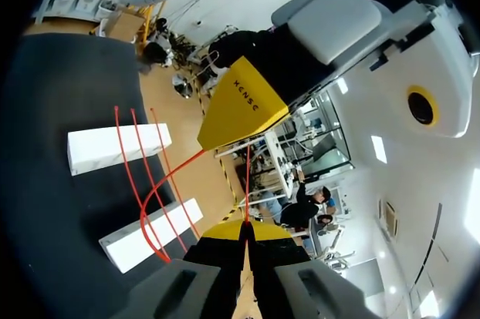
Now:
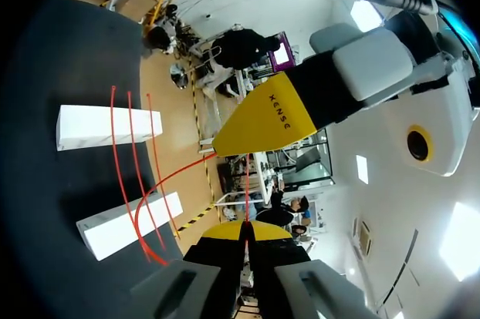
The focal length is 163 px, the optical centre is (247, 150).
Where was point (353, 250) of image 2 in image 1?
[380, 233]
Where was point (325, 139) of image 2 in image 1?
[338, 124]
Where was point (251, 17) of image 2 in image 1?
[241, 15]
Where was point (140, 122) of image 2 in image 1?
[148, 136]
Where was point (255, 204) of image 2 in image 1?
[278, 200]
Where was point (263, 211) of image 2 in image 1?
[288, 206]
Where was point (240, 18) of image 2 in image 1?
[231, 18]
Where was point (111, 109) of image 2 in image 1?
[117, 128]
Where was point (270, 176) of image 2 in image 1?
[289, 170]
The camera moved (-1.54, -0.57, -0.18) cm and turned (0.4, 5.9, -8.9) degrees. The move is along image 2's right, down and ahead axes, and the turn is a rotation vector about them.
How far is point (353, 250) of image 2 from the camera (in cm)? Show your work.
Match in image 1: (380, 233)
Lens distortion: too large to triangulate
Estimated depth: about 313.3 cm
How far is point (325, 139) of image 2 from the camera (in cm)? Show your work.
Match in image 1: (338, 124)
Lens distortion: too large to triangulate
Estimated depth: about 545.1 cm
